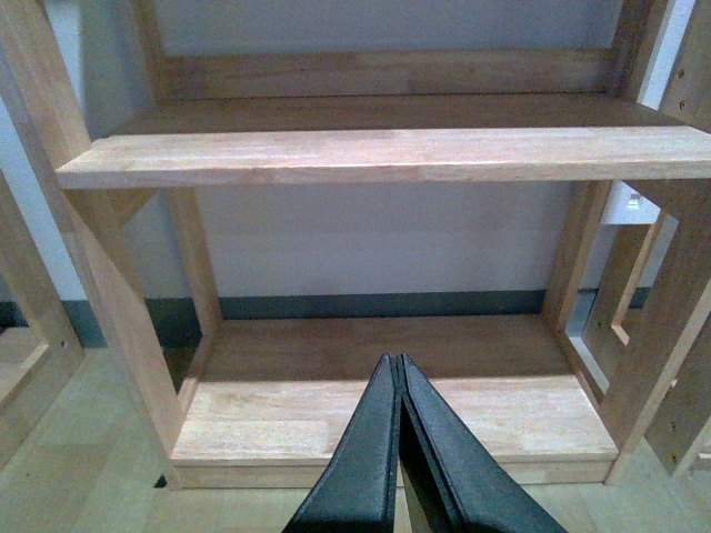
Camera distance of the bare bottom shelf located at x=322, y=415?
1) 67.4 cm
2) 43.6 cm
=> 1) 67.4 cm
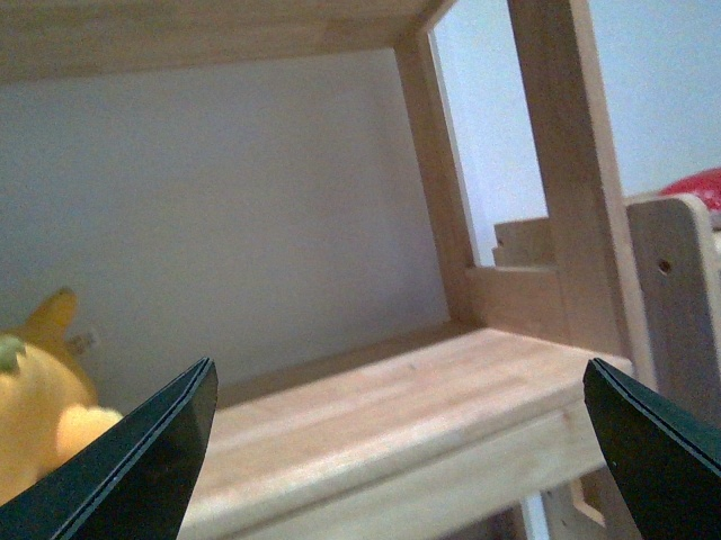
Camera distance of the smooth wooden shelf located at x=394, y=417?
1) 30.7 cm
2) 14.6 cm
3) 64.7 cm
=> 1) 30.7 cm
